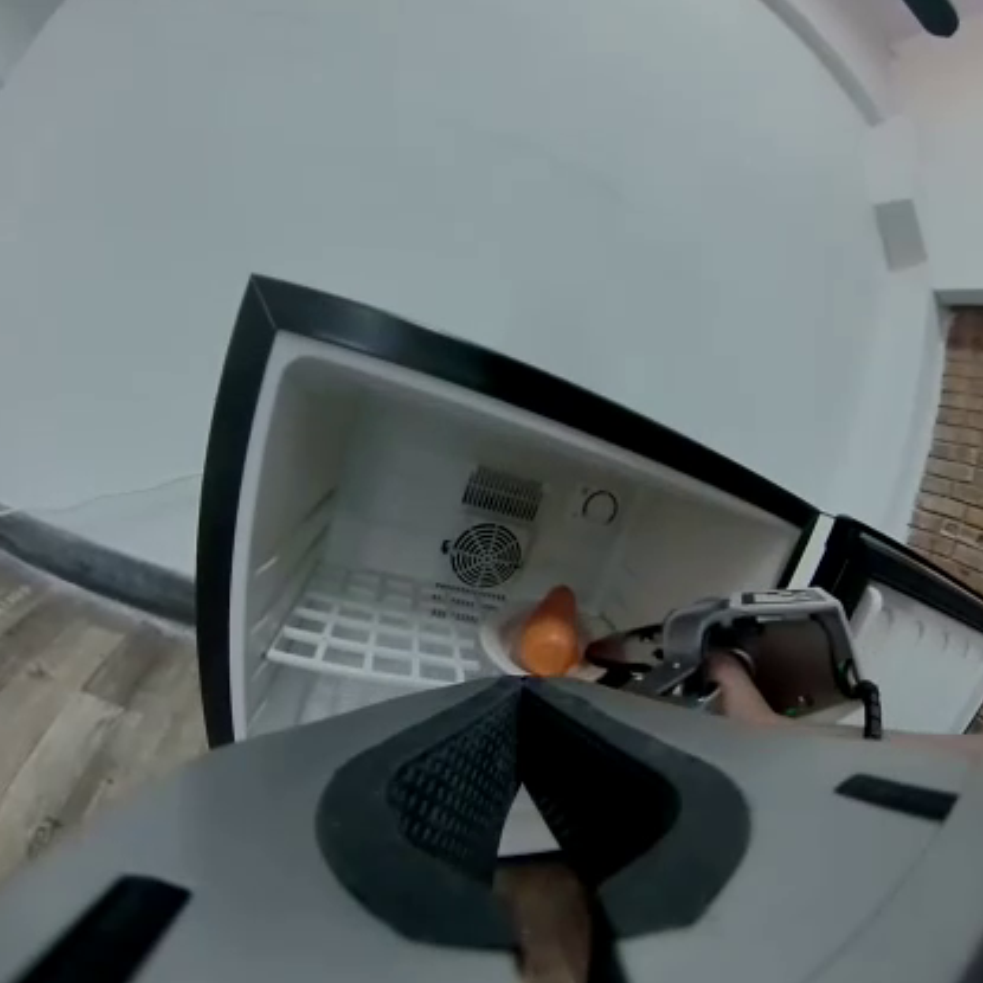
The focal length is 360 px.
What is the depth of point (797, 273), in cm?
60.9
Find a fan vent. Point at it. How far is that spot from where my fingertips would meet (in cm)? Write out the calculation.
Where the fingertips would meet: at (542, 666), depth: about 11.0 cm
Fan vent: at (489, 550), depth: about 40.5 cm
Ahead = object depth - fingertip depth = 40.5 - 11.0 = 29.5 cm
Right of the fingertips: about -4.1 cm
Down from the fingertips: about 0.2 cm
Total distance = sqrt(ahead^2 + right^2 + down^2) = sqrt(29.5^2 + (-4.1)^2 + 0.2^2) = 29.8 cm
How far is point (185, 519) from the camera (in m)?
0.423
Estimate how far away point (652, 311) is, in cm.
54.0
